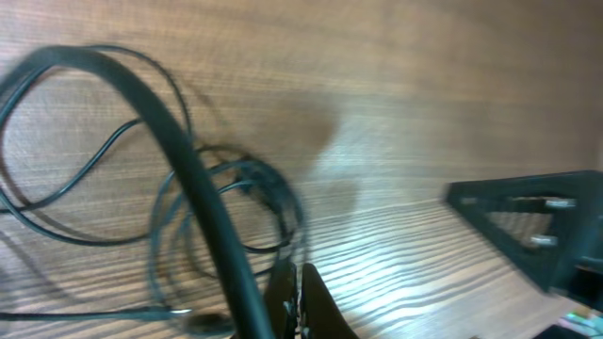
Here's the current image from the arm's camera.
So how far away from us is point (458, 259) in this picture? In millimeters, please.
402 millimeters

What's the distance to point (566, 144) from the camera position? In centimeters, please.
52.9 centimeters

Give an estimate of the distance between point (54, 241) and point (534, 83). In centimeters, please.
60.6 centimeters

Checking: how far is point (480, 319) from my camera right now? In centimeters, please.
44.0 centimeters

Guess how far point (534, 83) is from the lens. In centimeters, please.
46.1 centimeters

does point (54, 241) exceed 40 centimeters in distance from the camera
no

